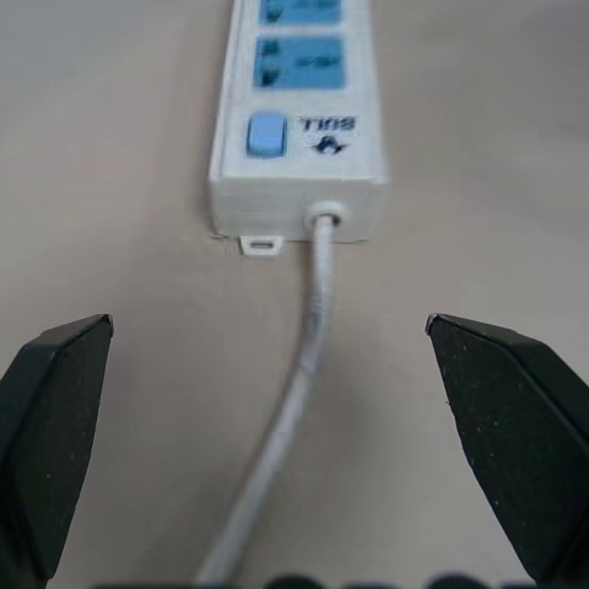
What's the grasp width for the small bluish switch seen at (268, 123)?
About 1.2 cm.
